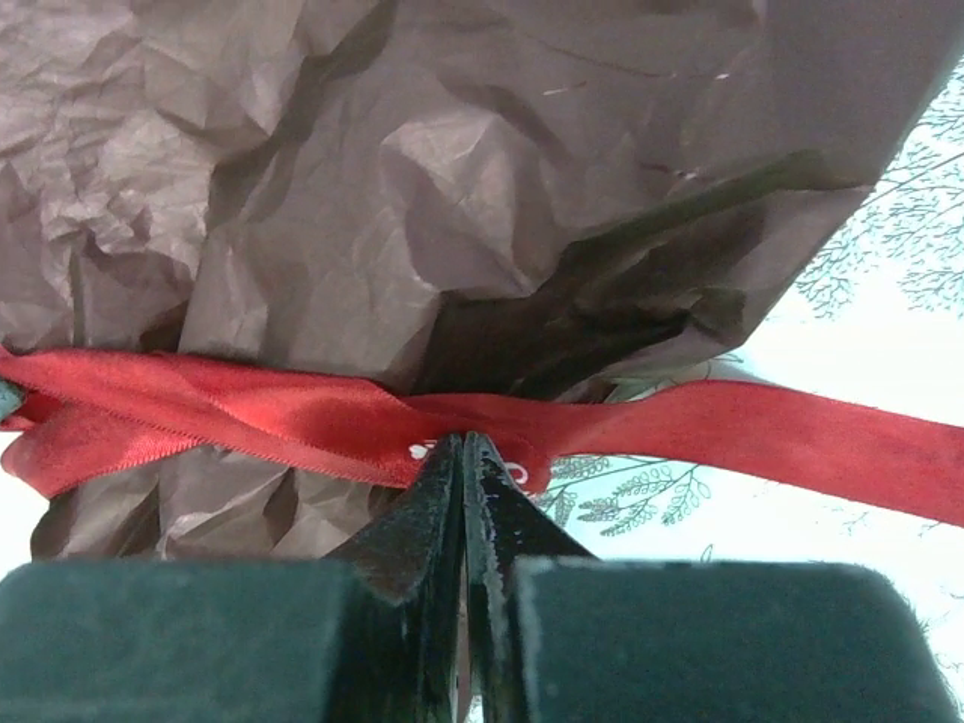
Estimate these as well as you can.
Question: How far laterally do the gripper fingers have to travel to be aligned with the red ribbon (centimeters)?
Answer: 7.5 cm to the left to line up with the red ribbon.

